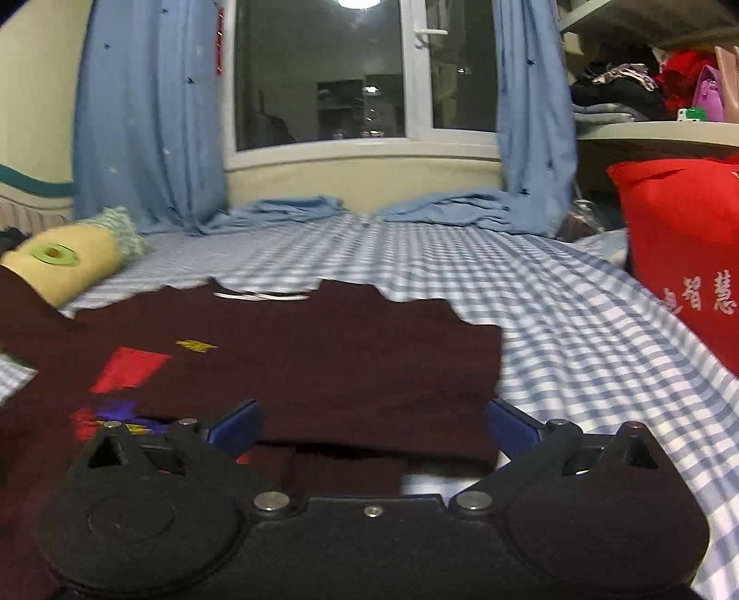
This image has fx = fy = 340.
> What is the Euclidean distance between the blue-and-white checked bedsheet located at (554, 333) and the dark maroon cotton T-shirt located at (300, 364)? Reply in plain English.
They're about 317 millimeters apart.
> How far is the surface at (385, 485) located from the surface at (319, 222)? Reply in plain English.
They're about 1124 millimeters apart.
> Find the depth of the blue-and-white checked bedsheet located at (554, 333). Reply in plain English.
Roughly 406 millimeters from the viewpoint.
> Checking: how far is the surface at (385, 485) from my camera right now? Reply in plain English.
Roughly 204 millimeters.
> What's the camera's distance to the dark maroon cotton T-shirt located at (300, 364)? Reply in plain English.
Roughly 363 millimeters from the viewpoint.
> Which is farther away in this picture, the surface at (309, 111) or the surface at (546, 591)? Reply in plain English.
I'd go with the surface at (309, 111).
